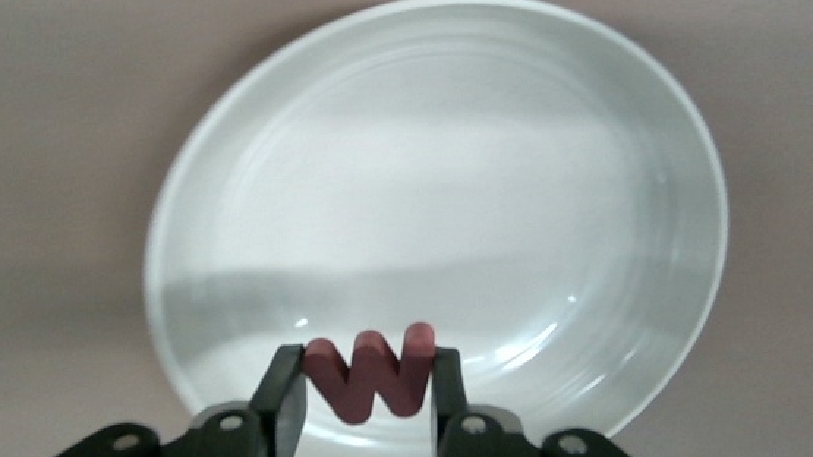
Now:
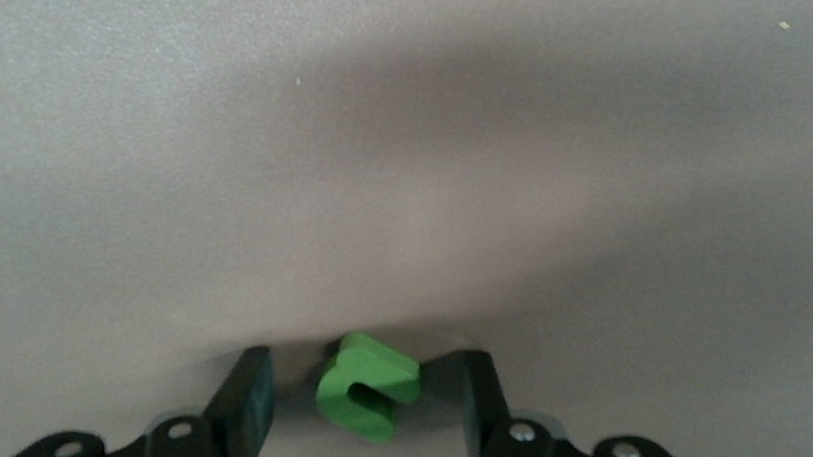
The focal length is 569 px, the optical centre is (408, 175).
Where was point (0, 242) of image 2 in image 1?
out of view
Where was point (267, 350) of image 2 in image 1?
moved
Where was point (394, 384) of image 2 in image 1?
moved
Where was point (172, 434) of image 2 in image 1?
on the gripper
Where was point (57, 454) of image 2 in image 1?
on the gripper
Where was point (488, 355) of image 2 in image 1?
on the gripper
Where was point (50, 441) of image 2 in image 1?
on the gripper
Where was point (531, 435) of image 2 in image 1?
on the gripper
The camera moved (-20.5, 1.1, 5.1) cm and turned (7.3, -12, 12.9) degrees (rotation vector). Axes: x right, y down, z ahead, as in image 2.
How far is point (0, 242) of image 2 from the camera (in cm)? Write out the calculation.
Match in image 1: out of view, so can't triangulate
Depth by eye ~ 14.7 cm
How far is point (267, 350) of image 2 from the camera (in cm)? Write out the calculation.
Match in image 1: it moved, so can't triangulate
Depth by eye ~ 15.4 cm
